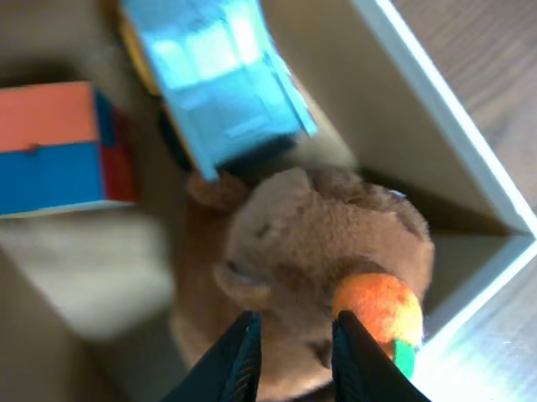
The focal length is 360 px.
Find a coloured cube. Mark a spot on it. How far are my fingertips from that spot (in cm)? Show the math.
Where the fingertips would meet: pixel (287, 330), depth ≈ 9.5 cm
Coloured cube: pixel (40, 133), depth ≈ 14.1 cm
Forward = object depth - fingertip depth = 14.1 - 9.5 = 4.6 cm
Right of the fingertips ≈ -9.7 cm
Down from the fingertips ≈ -6.1 cm
Total distance = sqrt(forward^2 + right^2 + down^2) = sqrt(4.6^2 + (-9.7)^2 + (-6.1)^2) = 12.3 cm
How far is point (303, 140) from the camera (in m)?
0.212
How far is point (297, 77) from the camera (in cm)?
21.3
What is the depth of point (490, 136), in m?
0.237
